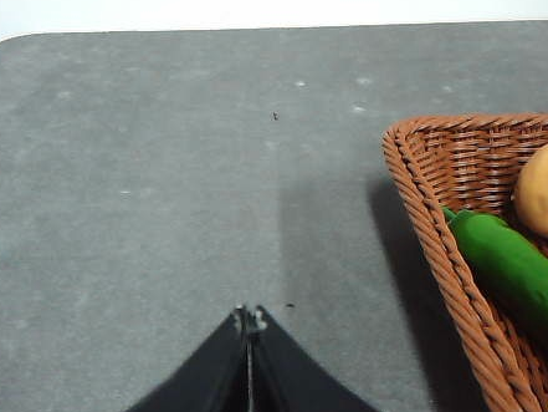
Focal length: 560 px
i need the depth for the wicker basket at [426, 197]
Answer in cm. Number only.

28.1

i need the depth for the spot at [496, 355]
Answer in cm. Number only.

19.7

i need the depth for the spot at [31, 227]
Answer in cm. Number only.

36.7

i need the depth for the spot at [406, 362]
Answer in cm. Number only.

27.5

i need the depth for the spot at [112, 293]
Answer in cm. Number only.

31.5

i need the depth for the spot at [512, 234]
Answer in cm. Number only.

28.8

